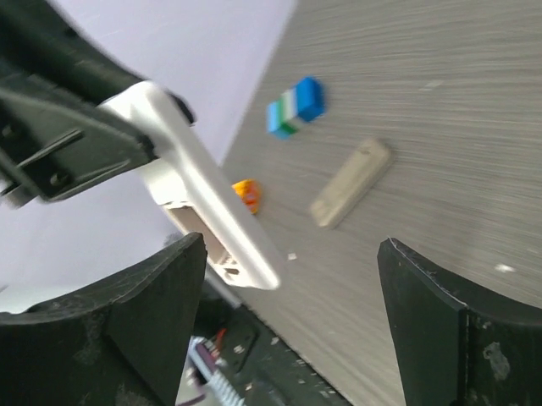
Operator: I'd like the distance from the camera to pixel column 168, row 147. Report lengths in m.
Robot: 0.171 meters
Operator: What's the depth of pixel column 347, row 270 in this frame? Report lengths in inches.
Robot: 17.4 inches
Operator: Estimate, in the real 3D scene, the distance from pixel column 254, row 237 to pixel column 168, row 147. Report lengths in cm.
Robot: 6.5 centimeters
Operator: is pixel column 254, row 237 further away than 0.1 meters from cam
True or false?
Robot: true
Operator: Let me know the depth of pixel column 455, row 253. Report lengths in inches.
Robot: 13.7 inches
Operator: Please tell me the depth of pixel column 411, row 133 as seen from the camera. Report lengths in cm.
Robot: 43.5 centimeters
